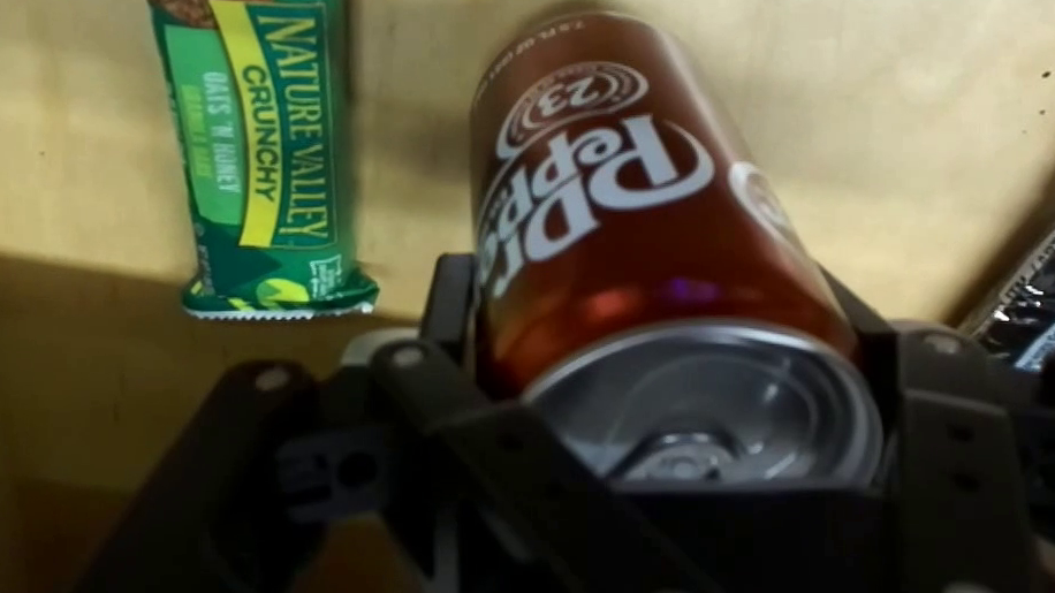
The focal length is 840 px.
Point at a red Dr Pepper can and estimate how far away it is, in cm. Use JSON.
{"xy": [670, 340], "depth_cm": 11.6}
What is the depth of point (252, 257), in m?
0.22
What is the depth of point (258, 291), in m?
0.23
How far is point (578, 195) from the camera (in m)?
0.14
